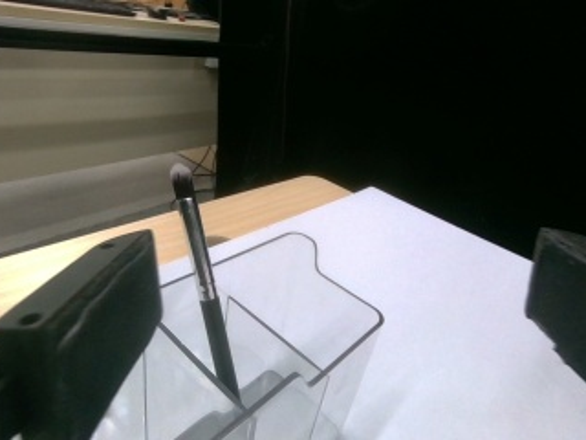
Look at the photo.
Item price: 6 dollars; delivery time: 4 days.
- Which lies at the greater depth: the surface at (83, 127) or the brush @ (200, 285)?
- the surface at (83, 127)
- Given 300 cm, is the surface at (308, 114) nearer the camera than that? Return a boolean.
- true
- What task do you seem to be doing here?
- I seem to be either putting a brush into a clear holder or getting ready to take it out.
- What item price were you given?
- The item price I was given is 6 dollars.
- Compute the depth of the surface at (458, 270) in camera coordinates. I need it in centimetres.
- 38.5 cm
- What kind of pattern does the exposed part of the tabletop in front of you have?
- It has a light wood-grain look.
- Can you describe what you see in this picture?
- A brush with a dark handle and silver band stands in a clear divided container on a white sheet over a light wooden table, with black gripper fingers at both sides.
